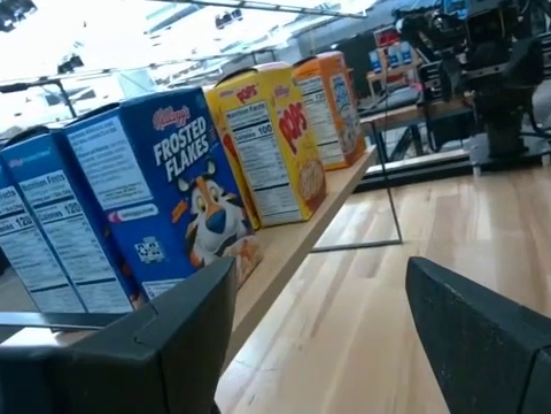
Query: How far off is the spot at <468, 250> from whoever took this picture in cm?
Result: 44.7 centimetres
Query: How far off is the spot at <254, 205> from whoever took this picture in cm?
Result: 31.3 centimetres
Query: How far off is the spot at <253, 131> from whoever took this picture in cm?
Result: 28.4 centimetres
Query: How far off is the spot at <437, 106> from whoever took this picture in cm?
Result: 162.6 centimetres
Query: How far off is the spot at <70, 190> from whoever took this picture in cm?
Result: 19.1 centimetres
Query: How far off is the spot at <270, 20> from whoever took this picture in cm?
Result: 435.1 centimetres
